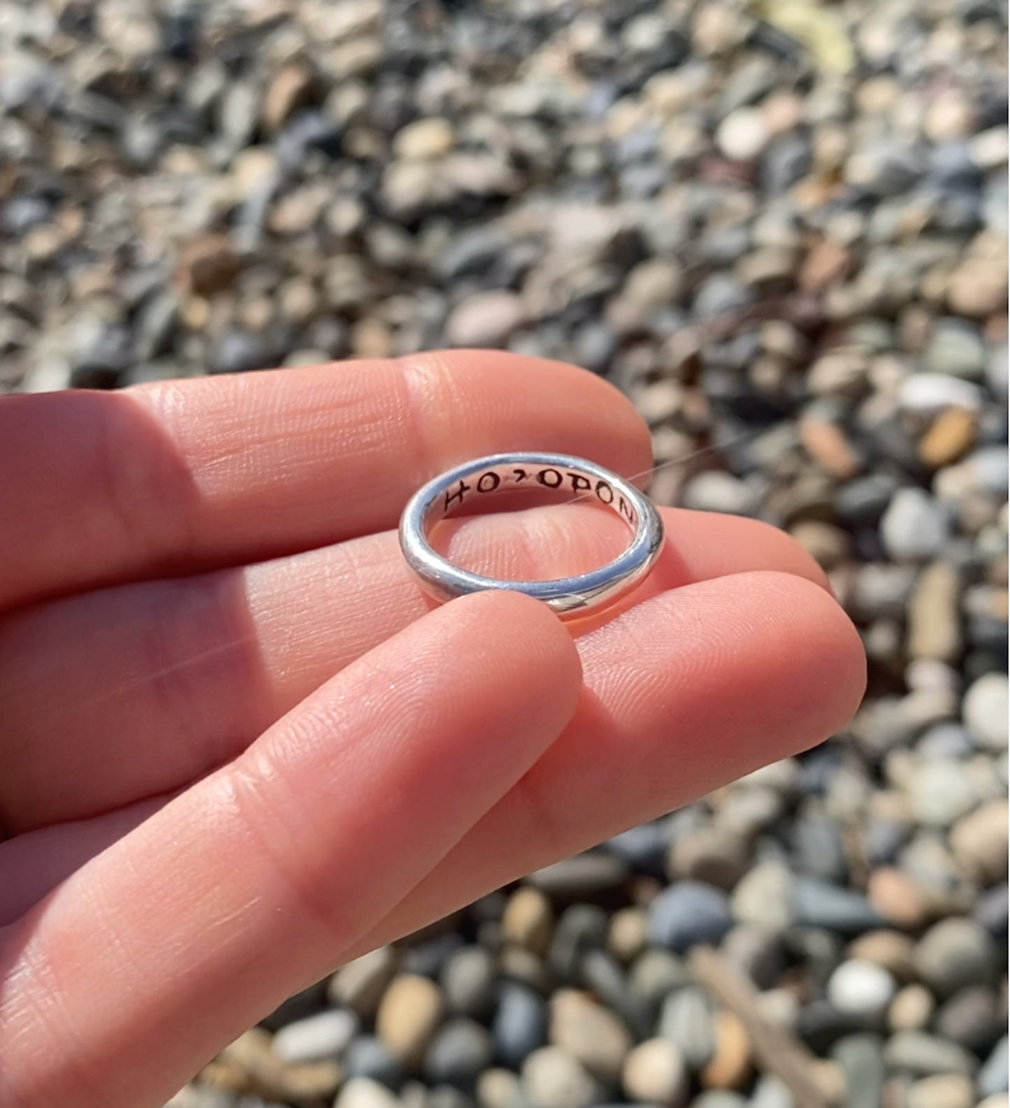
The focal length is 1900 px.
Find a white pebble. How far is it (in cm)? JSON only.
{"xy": [316, 1036], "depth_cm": 30.2}
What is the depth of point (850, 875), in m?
0.313
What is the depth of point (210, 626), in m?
0.278
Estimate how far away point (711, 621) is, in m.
0.260
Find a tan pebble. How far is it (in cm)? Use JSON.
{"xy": [936, 614], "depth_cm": 33.4}
